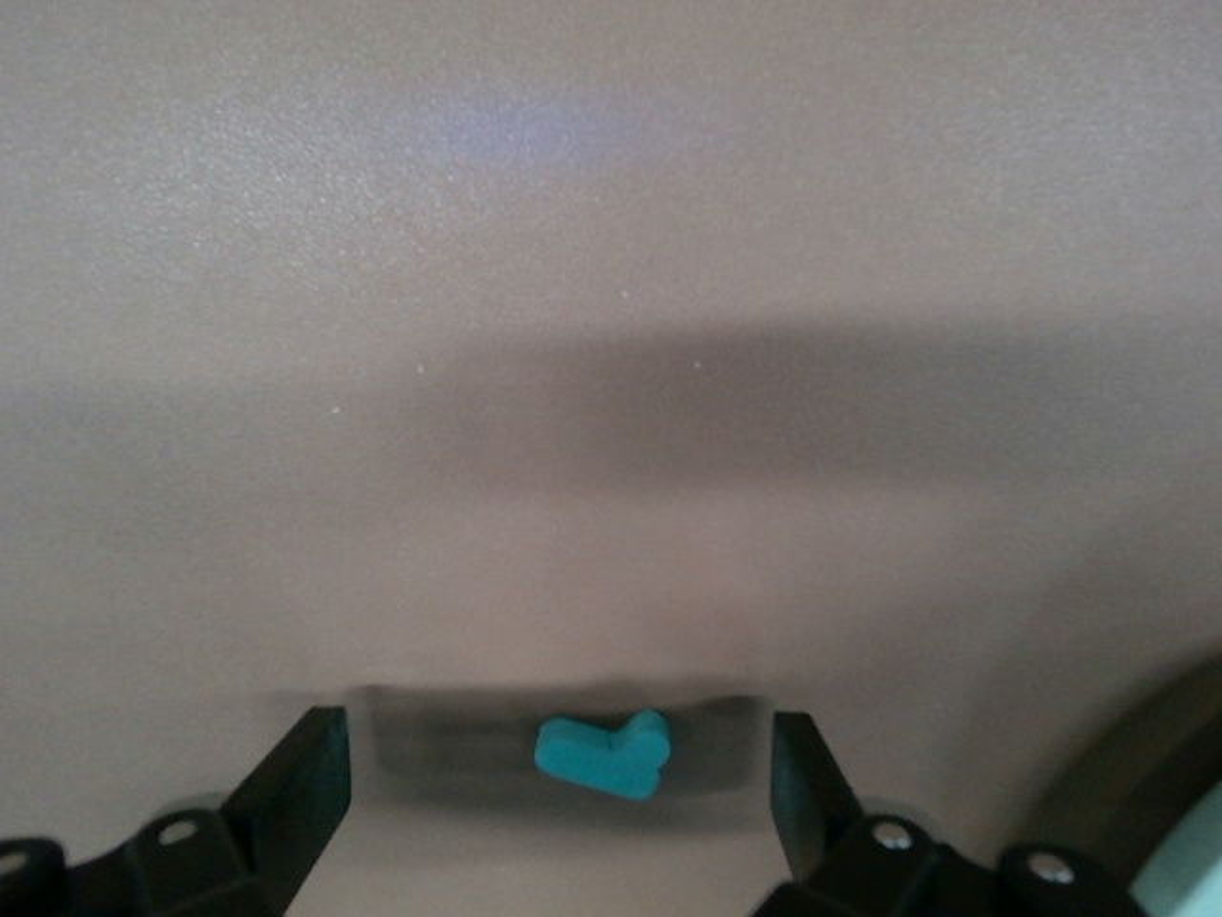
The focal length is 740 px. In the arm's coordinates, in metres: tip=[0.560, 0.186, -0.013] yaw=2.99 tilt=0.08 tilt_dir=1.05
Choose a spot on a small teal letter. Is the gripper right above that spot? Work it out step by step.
Small teal letter: at (604, 751)
Where the gripper would land: (567, 730)
Gap right in the picture: about 0.009 m
Gap up in the picture: about 0.005 m (measured in the arm's xy plane; from this camera angle, the point appears below the landing spot)
Picture right, in the arm's axes = (cos(yaw), sin(yaw)) = (cos(2.99), sin(2.99)) = (-0.989, 0.151)
Picture up, in the arm's axes = (-sin(yaw), cos(yaw)) = (-0.151, -0.989)
Move = gap right * picture right + gap up * picture up = 0.009 * (-0.989, 0.151) + 0.005 * (-0.151, -0.989) = (-0.010, -0.004) m
Target = tip + move = (0.560, 0.186) + (-0.010, -0.004) = (0.550, 0.182) m
Distance to move = sqrt((-0.010)^2 + (-0.004)^2) = 0.011 m
Lined up (within 0.02 m)? 0.011 < 0.02, so yes
